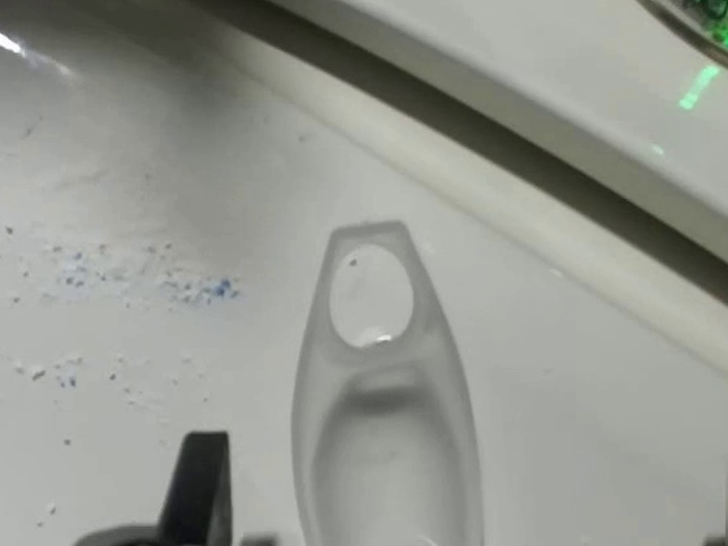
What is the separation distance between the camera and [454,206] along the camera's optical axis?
7.67 inches

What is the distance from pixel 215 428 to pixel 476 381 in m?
0.05

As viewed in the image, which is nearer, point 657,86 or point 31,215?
point 31,215

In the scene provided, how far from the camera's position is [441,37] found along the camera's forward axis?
20.7 cm

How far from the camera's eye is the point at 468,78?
0.21 m

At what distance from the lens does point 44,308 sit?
18.8cm

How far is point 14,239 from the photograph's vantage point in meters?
0.19

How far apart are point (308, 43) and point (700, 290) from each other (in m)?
0.10

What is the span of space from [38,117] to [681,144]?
0.14 m

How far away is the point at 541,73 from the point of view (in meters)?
0.21

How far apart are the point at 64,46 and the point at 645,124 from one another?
0.402 feet

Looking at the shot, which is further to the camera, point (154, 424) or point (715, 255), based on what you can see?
point (715, 255)

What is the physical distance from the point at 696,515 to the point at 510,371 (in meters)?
0.05

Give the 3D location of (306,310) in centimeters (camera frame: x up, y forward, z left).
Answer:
(-0.8, 19.2, 1.2)

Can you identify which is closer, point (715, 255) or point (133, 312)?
point (133, 312)

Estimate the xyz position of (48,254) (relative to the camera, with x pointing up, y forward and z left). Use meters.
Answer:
(0.004, 0.189, 0.063)

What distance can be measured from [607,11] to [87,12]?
123 mm

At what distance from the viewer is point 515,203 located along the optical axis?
215 mm

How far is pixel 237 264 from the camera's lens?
0.628 ft

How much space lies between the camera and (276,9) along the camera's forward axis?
0.22 m

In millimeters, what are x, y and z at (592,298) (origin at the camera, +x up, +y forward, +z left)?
(-5, 196, -46)
